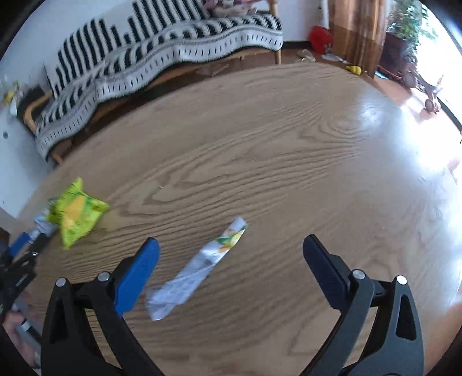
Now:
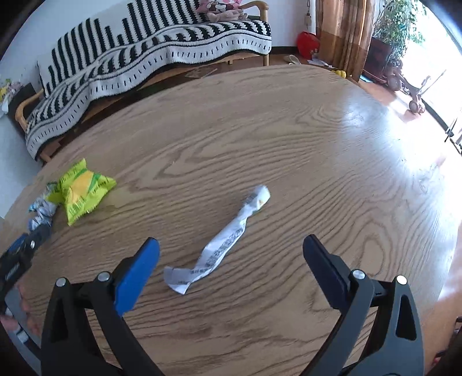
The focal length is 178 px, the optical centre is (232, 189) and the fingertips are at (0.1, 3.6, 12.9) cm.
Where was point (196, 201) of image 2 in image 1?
[183, 233]
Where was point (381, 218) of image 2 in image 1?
[389, 258]
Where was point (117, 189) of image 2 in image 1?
[109, 212]
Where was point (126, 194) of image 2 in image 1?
[117, 218]
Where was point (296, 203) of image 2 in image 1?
[291, 243]
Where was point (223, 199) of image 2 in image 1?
[210, 233]
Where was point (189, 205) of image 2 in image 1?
[176, 237]
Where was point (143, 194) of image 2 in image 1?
[133, 220]
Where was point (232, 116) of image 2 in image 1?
[230, 130]
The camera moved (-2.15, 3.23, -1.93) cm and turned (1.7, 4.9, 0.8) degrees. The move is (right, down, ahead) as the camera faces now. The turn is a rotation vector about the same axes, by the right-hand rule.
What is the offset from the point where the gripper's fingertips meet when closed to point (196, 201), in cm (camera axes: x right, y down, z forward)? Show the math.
Same point in image 1: (183, 233)
Lens distortion: small
Without the rotation = (183, 233) rotated by (-1.7, -4.9, -0.8) degrees = (166, 241)
Shift in y = 241 − 201 = 40 px
Pixels from centre = 241 − 189 = 52 px
Depth = (focal length × move down − pixels from centre × move ahead) / shift = (178 × 3.23 − 52 × (-1.93)) / 40 = (574.94 − (-100.36)) / 40 = 675.3 / 40 = 16.9 cm
Right of the camera = (x − centre x) × depth / focal length = (196 − 232) × 16.9 / 178 = -3.4 cm
Down from the camera = (y − centre y) × depth / focal length = (201 − 189) × 16.9 / 178 = 1.1 cm
Offset = (right, down, depth) − fingertips = (-3.4, 1.1, 16.9) − (0.1, 3.6, 12.9) = (-3.5, -2.5, 4.0) cm
If I closed now, would that point be between the fingertips? no
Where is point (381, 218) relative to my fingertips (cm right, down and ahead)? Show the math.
Same point in image 1: (389, 258)
Lens distortion: too large to triangulate
Depth ≈ 13.6 cm
Right of the camera ≈ 15.8 cm
Down from the camera ≈ 3.1 cm
Offset = (right, down, depth) − fingertips = (15.8, 3.1, 13.6) − (0.1, 3.6, 12.9) = (15.7, -0.5, 0.7) cm
If I closed now, would that point be between the fingertips? no
